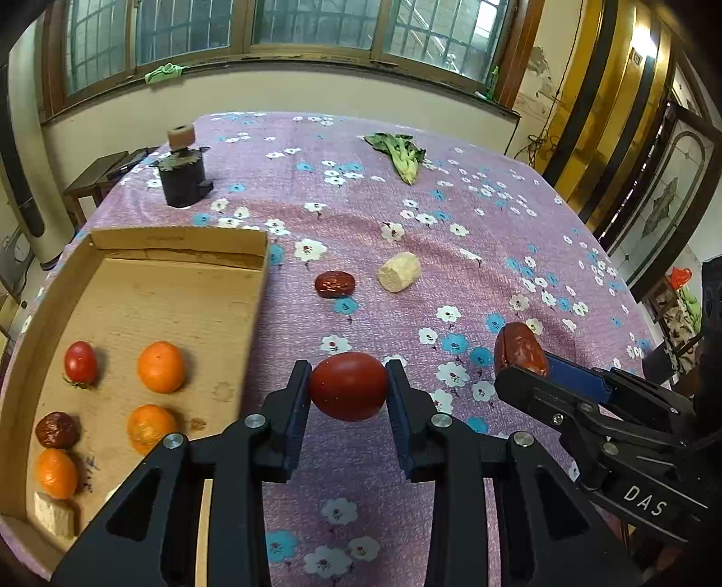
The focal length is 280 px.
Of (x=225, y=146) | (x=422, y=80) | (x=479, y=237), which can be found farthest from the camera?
(x=422, y=80)

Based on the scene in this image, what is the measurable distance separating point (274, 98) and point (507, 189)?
1.065 m

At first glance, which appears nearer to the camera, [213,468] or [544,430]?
[213,468]

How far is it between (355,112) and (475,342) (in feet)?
4.001

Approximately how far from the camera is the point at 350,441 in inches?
6.15

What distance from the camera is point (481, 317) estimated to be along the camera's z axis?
0.772ft

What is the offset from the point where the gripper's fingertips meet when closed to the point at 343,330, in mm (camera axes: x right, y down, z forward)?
(-3, -9, 78)

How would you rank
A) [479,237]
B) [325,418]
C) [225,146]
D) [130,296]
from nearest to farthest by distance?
[325,418] → [130,296] → [479,237] → [225,146]

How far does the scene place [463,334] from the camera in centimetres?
21.9

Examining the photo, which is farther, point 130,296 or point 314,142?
point 314,142

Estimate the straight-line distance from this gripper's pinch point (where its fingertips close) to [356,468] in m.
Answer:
0.071

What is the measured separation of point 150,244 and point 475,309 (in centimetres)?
30.8

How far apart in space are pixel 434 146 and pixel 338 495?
0.615m

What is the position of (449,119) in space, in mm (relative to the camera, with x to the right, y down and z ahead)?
(491, -851, 1079)

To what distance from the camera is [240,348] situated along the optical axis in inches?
7.20

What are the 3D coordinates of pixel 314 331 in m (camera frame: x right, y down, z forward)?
(-0.025, 0.026, 0.204)

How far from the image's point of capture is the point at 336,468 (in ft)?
0.473

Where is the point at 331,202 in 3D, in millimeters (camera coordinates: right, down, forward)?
(-19, -109, 312)

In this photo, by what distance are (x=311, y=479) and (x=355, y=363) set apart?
0.297 ft

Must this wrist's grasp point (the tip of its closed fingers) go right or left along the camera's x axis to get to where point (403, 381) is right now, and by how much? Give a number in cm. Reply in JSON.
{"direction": "right", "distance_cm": 2.2}

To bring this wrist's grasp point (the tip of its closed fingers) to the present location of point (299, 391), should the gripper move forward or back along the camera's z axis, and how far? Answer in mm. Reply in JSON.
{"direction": "back", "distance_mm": 33}

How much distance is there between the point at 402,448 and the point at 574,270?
42.7 cm

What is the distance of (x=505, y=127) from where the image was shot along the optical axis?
42.35 inches

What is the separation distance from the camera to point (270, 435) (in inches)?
3.01

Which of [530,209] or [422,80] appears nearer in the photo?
[530,209]

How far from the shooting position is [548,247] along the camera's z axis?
1.145 ft

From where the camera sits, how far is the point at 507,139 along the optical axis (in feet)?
3.690
